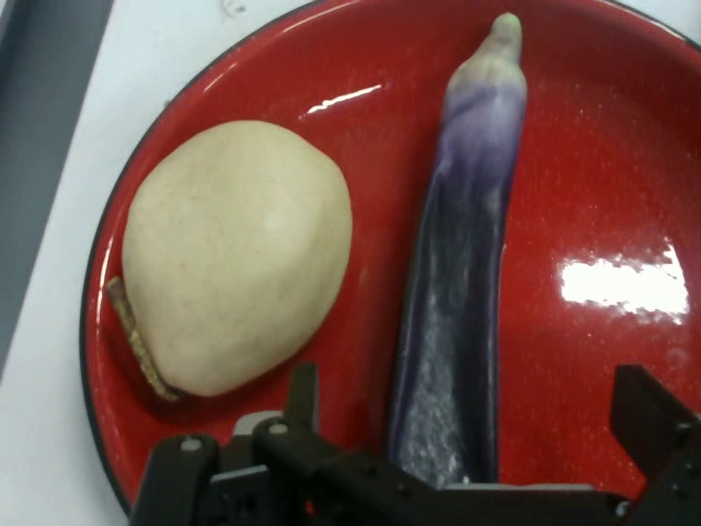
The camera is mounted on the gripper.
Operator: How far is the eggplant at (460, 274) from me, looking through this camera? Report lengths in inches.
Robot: 8.4
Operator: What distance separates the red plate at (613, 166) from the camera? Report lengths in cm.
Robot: 25.4
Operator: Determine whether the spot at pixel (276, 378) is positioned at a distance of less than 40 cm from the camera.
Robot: yes
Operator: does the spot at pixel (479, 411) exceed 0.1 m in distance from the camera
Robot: yes
